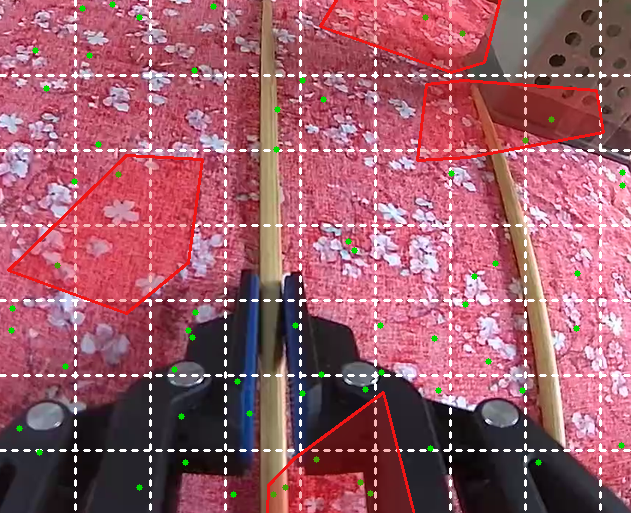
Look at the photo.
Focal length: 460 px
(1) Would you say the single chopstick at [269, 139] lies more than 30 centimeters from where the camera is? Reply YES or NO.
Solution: NO
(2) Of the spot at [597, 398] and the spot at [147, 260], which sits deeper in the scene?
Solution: the spot at [597, 398]
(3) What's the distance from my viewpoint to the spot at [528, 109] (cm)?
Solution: 21.4 centimeters
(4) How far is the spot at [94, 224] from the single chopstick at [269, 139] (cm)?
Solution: 7.0 centimeters
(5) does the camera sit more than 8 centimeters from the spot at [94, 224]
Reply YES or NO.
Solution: YES
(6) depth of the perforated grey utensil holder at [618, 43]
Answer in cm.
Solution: 17.0 centimeters
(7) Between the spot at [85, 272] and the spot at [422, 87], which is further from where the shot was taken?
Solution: the spot at [422, 87]
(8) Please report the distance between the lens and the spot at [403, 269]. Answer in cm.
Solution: 15.5 centimeters
